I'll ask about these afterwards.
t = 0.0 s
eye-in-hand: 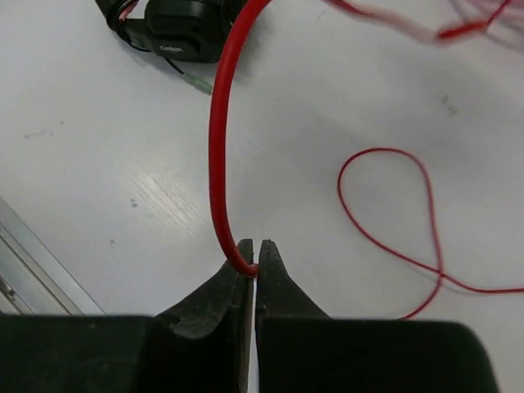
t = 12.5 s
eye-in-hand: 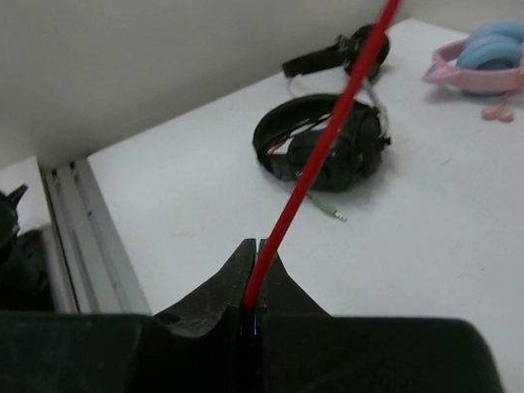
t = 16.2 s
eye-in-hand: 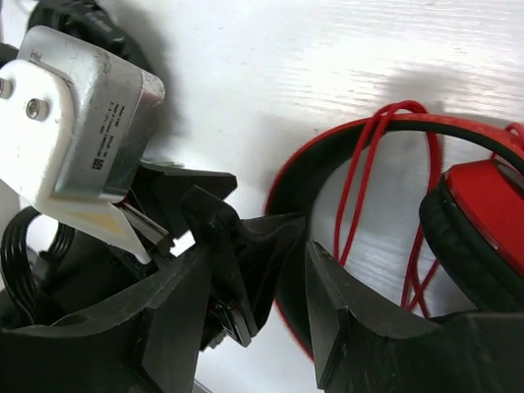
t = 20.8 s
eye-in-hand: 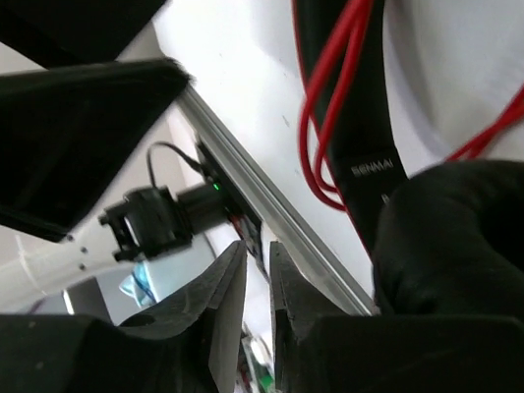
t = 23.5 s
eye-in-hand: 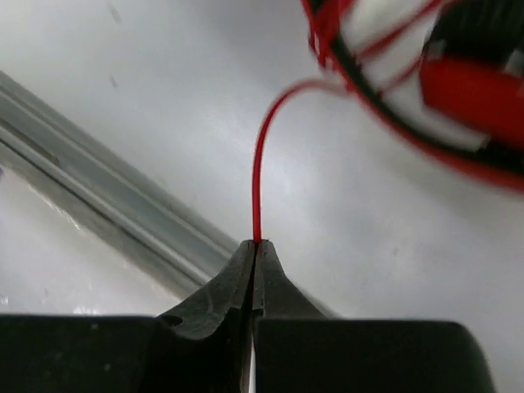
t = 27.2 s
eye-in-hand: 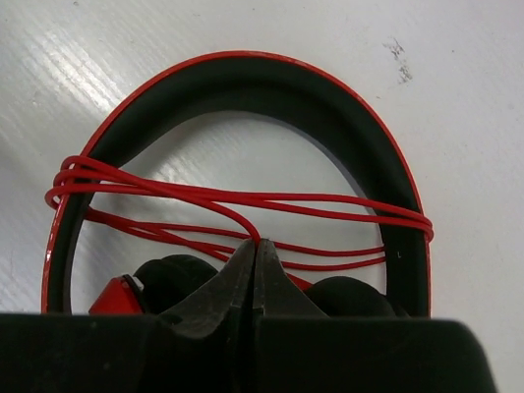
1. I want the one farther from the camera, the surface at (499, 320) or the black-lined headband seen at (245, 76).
The surface at (499, 320)
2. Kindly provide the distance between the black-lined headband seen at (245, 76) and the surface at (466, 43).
About 14.9 centimeters
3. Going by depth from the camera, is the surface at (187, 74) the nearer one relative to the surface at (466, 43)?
Yes
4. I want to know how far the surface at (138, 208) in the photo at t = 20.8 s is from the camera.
About 45.2 centimeters
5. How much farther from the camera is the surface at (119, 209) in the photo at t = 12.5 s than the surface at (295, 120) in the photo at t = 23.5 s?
28.8 centimeters
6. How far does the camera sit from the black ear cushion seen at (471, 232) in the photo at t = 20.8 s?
About 7.8 centimeters
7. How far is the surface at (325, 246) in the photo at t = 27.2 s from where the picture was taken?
About 21.4 centimeters
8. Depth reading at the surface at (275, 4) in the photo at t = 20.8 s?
About 23.6 centimeters
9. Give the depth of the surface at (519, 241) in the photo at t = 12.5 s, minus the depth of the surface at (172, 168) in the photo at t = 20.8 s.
-45.2 centimeters
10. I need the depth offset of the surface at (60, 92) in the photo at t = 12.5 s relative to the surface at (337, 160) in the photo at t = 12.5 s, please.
About 19.6 centimeters
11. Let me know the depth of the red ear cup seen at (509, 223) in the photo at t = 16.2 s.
About 13.8 centimeters
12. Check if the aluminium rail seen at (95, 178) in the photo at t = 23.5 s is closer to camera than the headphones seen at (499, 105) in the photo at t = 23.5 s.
No
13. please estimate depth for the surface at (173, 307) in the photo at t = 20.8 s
About 8.3 centimeters
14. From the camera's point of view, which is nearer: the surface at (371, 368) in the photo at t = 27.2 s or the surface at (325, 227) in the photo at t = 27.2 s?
The surface at (371, 368) in the photo at t = 27.2 s
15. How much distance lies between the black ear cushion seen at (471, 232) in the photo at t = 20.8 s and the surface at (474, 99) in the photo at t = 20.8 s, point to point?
About 7.7 centimeters
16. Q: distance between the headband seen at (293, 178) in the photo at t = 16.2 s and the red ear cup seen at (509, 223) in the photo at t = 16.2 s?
About 13.0 centimeters
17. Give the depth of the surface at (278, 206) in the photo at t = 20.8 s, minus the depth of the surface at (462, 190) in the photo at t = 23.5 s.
17.2 centimeters
